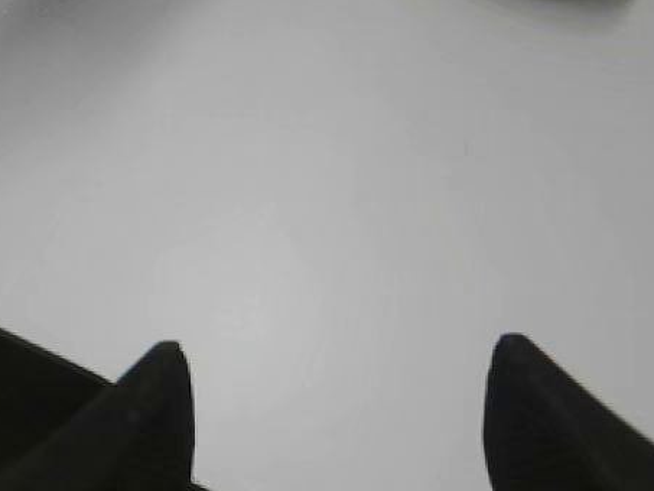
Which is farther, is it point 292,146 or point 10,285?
point 292,146

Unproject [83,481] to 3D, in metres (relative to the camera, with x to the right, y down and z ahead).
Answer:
(-0.026, 0.026, 0.078)

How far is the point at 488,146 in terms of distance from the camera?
42.4 centimetres

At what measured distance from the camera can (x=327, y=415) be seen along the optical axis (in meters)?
0.340

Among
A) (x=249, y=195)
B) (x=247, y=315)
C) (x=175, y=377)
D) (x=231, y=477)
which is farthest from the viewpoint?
(x=249, y=195)

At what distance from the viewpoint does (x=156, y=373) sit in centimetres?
10.3

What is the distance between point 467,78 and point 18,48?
0.939ft

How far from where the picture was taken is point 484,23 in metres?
0.478

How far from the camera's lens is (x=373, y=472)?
327 millimetres

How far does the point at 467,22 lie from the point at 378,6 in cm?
6.1

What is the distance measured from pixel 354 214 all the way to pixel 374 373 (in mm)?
94

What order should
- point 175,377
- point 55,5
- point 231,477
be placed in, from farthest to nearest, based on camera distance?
point 55,5 > point 231,477 > point 175,377

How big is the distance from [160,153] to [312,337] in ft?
0.481

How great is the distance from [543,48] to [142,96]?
261 mm

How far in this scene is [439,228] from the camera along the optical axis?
0.393 m

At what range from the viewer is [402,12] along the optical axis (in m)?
0.482

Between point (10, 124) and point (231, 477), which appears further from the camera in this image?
point (10, 124)

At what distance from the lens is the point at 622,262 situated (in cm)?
38.4

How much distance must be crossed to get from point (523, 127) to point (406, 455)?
0.215m

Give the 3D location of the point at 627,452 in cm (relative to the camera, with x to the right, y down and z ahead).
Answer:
(3.5, 2.4, 8.2)

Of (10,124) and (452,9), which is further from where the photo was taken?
(452,9)

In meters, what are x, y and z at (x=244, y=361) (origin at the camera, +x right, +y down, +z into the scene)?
(-0.041, 0.058, 0.354)

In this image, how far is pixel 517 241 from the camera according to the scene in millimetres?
390
